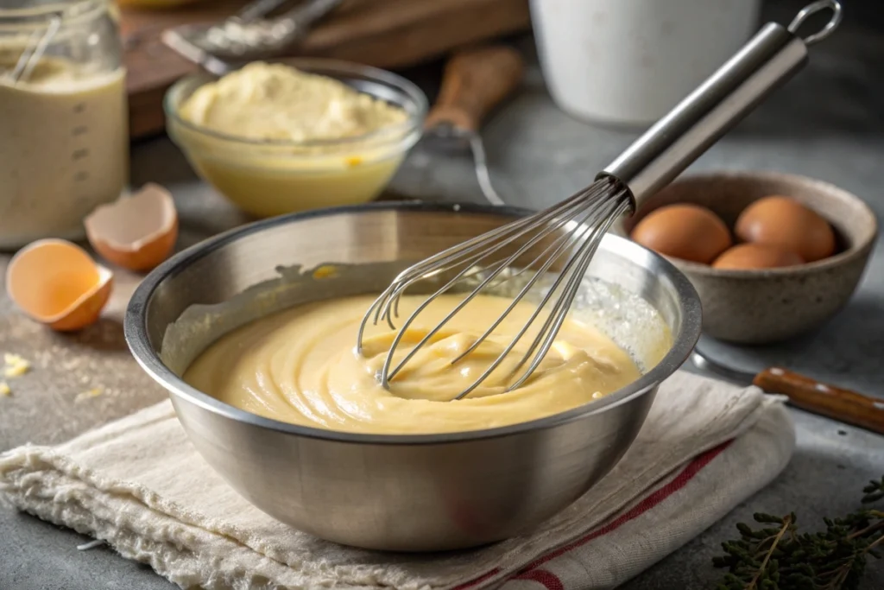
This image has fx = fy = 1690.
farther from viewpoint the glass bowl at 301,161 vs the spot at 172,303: The glass bowl at 301,161.
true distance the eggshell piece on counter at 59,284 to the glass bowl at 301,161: 6.4 inches.
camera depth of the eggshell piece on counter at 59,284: 34.9 inches.
